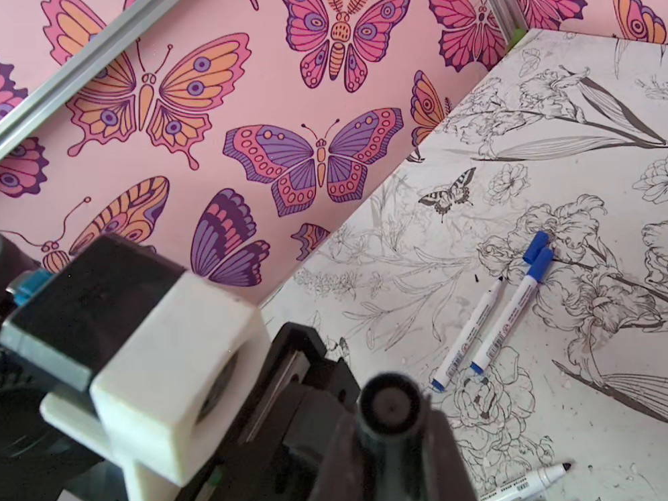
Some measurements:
- Estimate how far from the lens the point at column 420, row 119 is.
[1] 77.4 cm
[2] 169.8 cm
- 1
- How far does the point at column 131, row 429 lie from the point of view of this shot?
[1] 6.1 cm
[2] 10.3 cm
- 2
- The point at column 212, row 90 and the point at column 529, row 180: which of them is farther from the lens?
[1] the point at column 212, row 90
[2] the point at column 529, row 180
- 1
- Hey, which is nearer the camera, the point at column 39, row 54 or the point at column 40, row 328?
[1] the point at column 40, row 328
[2] the point at column 39, row 54
- 1
